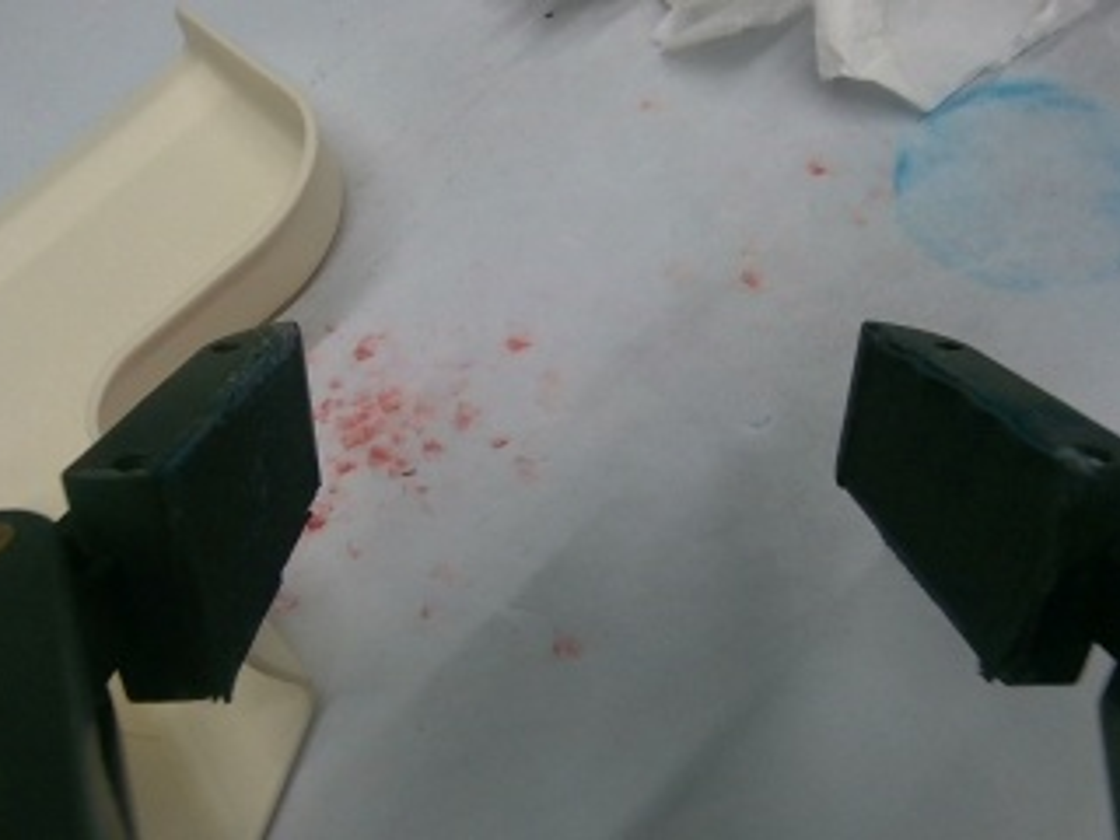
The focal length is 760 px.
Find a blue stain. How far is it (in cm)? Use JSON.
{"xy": [1037, 201], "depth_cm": 13.6}
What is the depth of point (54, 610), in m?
0.06
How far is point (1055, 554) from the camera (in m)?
0.07
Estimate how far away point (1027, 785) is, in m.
0.10
